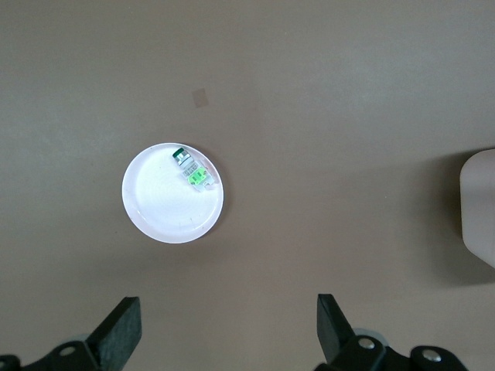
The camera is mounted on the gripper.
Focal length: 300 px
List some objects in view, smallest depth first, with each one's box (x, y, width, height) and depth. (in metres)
- small clear bottle: [172, 148, 43, 44]; 0.519 m
- white plate: [122, 143, 102, 100]; 0.557 m

